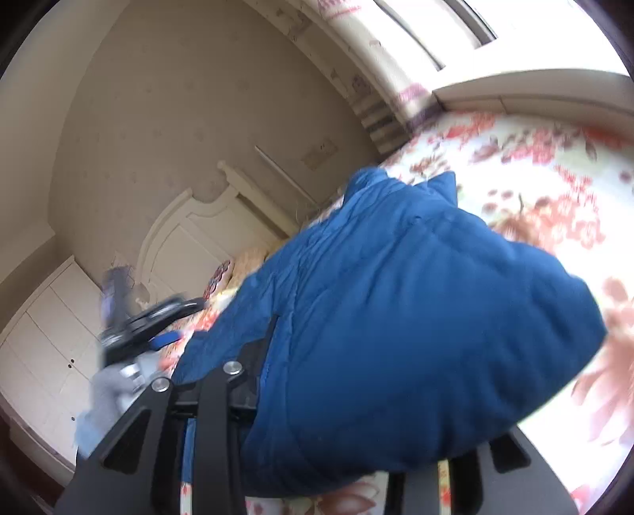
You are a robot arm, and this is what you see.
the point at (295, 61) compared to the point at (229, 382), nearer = the point at (229, 382)
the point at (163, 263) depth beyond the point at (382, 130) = 32.2 inches
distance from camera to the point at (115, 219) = 56.3 inches
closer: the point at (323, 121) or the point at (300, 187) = the point at (323, 121)
